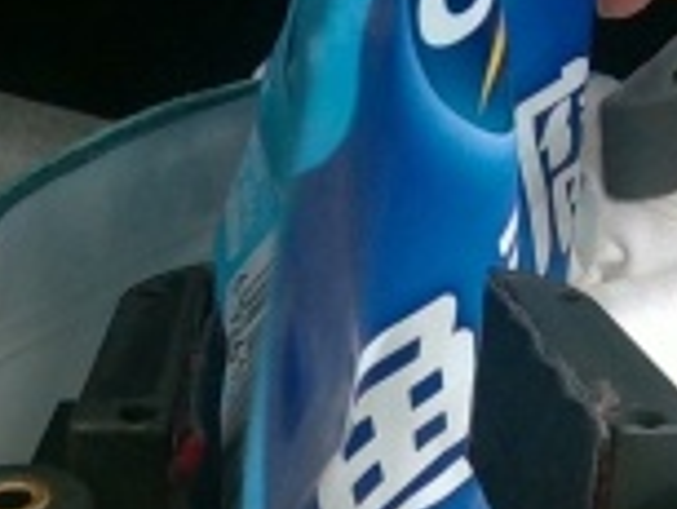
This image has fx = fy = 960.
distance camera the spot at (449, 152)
12 centimetres
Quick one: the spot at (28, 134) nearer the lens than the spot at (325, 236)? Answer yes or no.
no
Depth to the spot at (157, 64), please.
128 centimetres
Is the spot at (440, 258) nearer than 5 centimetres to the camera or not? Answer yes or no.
no
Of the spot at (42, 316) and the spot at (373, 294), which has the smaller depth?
the spot at (373, 294)
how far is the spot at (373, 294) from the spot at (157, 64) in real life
123 centimetres
